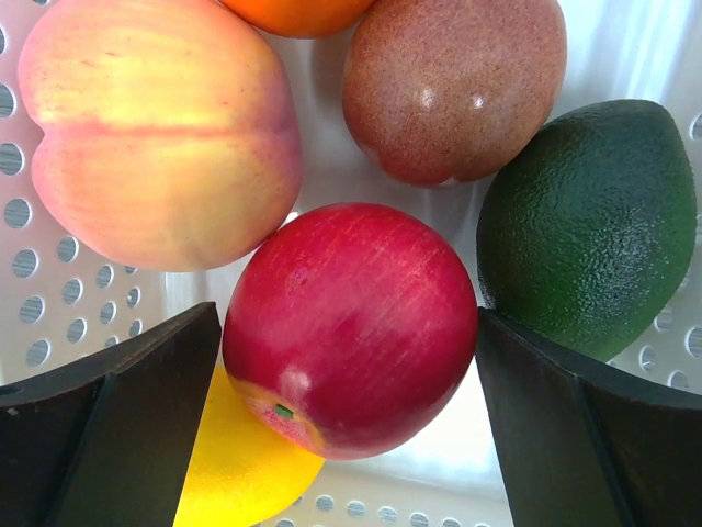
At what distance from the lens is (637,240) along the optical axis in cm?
10.9

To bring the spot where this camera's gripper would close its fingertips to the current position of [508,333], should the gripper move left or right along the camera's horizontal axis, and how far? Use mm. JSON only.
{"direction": "right", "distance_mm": 45}

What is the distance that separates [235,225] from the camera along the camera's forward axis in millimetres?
116

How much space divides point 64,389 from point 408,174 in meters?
0.10

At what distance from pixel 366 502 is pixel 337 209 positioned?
15.0 centimetres

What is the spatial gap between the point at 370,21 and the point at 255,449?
137 mm

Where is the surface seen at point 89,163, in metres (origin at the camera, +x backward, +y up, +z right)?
(-0.102, 0.024, -0.063)

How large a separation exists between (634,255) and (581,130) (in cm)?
3.5

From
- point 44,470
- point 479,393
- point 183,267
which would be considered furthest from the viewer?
point 479,393

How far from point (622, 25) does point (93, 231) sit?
6.94 inches

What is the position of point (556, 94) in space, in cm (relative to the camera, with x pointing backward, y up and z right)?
(-11.5, 4.6, 5.6)

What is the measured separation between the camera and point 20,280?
0.405ft

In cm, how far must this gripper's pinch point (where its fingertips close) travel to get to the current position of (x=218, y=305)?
7.4

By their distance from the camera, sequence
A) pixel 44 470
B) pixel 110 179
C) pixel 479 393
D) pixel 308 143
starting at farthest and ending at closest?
pixel 479 393
pixel 308 143
pixel 110 179
pixel 44 470

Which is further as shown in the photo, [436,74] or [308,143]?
[308,143]

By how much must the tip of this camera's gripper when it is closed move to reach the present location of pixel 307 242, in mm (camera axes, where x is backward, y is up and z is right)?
(35, 23, -9)

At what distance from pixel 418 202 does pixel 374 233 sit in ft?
0.20

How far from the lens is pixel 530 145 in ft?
0.40

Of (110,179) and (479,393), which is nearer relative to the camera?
(110,179)

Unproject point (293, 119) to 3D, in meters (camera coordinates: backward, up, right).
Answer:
(-0.129, 0.044, -0.017)

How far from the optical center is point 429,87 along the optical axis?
0.11 meters

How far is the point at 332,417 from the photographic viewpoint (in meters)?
0.11

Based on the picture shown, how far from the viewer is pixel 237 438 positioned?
14.6 cm

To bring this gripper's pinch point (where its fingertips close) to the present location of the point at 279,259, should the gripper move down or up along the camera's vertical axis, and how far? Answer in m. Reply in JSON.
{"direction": "up", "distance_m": 0.018}

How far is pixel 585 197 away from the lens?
111mm

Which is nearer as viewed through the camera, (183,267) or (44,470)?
(44,470)

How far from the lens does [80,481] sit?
0.07 meters
